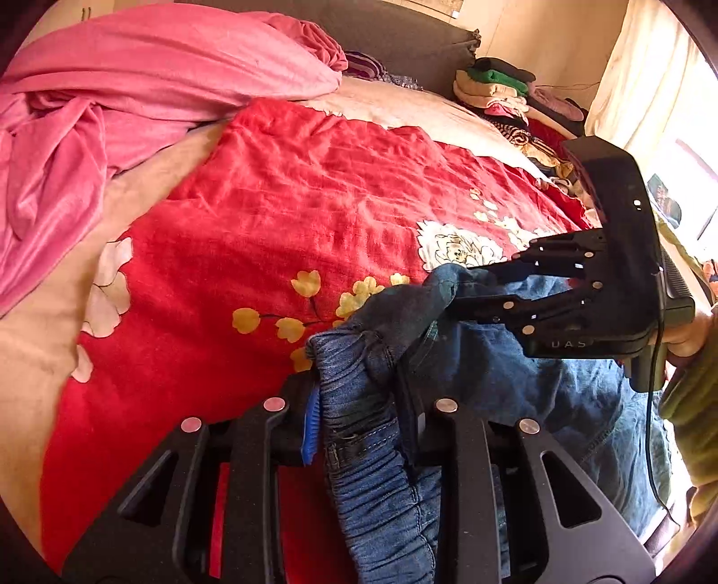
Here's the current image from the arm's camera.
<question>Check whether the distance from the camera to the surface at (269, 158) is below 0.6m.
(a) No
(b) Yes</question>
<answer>(b) Yes</answer>
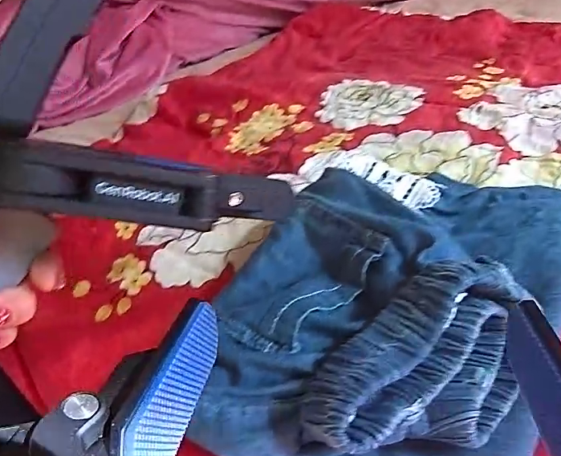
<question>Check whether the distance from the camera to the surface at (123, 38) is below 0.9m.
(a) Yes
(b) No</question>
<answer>(a) Yes</answer>
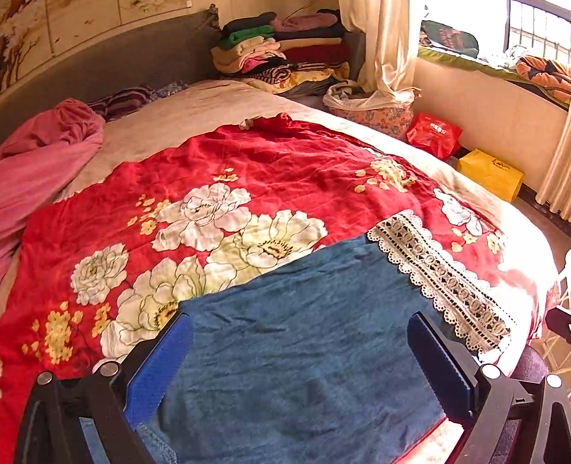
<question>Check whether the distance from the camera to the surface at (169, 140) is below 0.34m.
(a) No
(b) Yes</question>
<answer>(a) No</answer>
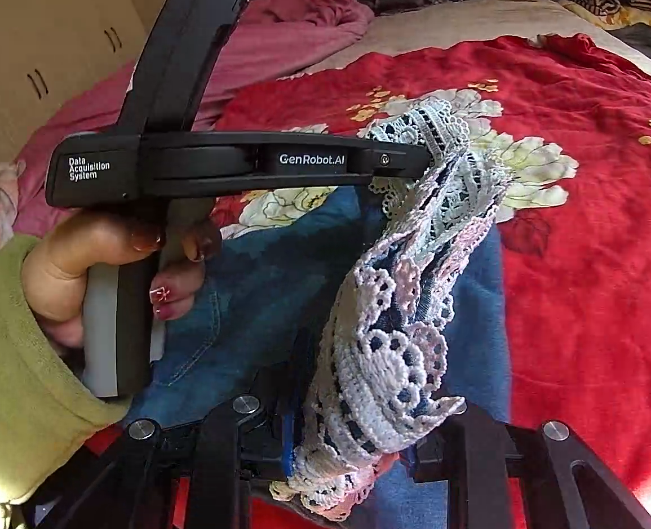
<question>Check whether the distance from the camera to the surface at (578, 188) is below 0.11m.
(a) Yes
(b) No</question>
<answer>(b) No</answer>
